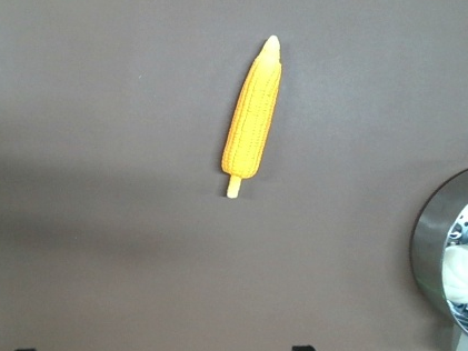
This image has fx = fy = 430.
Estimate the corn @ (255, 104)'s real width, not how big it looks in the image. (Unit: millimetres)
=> 46 mm
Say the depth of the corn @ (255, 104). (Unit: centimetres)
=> 53.2 cm
